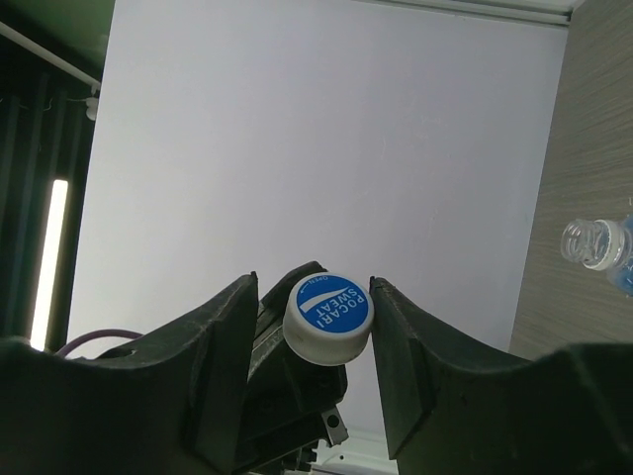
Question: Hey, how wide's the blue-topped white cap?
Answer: approximately 2.8 cm

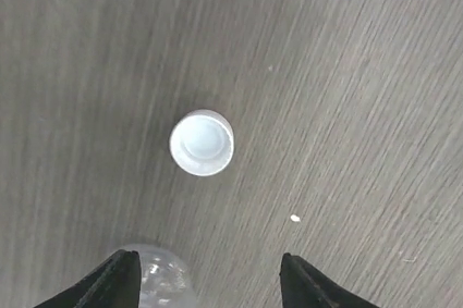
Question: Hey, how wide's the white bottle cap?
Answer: approximately 3.1 cm

